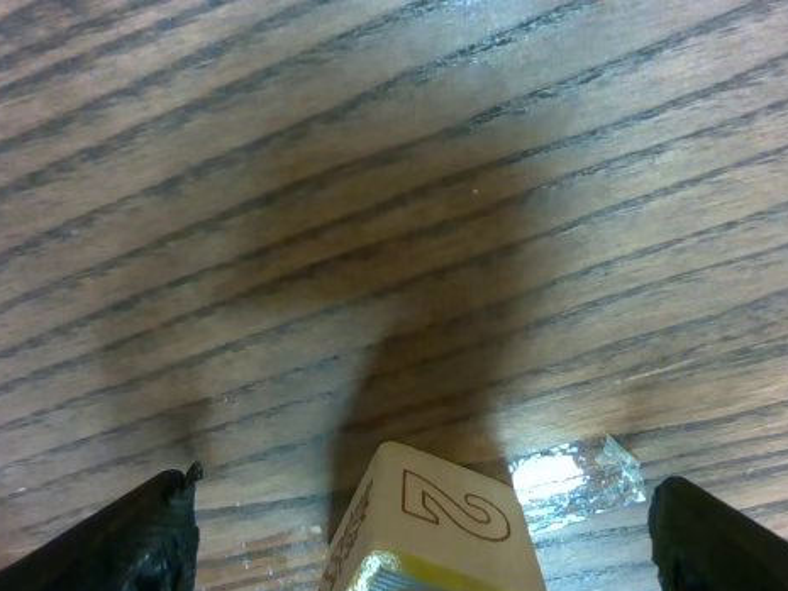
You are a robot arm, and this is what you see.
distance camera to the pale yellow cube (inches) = 3.3
